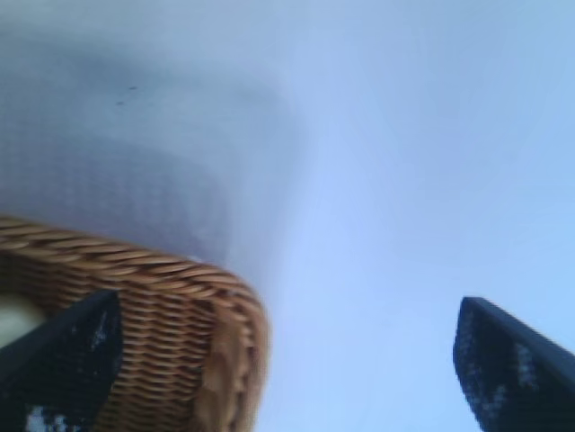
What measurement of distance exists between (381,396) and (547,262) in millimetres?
139

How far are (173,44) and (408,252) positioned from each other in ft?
0.660

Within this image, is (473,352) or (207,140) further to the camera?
(207,140)

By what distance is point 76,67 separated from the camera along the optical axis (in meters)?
0.294

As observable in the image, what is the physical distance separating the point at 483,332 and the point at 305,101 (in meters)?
0.215

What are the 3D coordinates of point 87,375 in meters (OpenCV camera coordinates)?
(-0.045, 0.037, 0.102)

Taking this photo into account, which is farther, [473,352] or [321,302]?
[321,302]

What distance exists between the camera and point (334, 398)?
308 mm

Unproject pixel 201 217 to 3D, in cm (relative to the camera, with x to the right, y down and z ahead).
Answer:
(-5.8, 0.8, 30.0)

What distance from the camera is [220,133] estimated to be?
0.975 ft

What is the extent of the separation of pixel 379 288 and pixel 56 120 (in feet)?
0.767

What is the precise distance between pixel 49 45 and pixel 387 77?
21.5 centimetres

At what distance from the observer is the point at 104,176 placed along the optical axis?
297 millimetres

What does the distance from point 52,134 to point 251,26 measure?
143 mm

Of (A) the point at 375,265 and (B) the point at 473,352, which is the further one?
(A) the point at 375,265

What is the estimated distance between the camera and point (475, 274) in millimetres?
302

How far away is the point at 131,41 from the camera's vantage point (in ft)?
0.965

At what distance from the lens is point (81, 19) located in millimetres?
294

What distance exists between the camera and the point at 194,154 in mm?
297

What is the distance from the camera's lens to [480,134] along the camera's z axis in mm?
298

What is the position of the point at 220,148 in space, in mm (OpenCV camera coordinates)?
(-45, -36, 297)
